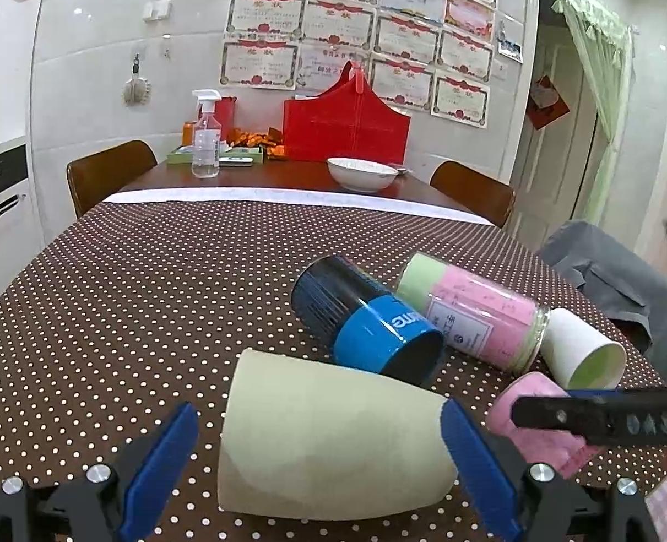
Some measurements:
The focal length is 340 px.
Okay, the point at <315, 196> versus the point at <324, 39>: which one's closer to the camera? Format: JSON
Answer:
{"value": "point at <315, 196>"}
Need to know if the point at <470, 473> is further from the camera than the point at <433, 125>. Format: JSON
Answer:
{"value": false}
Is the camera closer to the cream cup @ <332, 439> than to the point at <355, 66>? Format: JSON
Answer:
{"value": true}
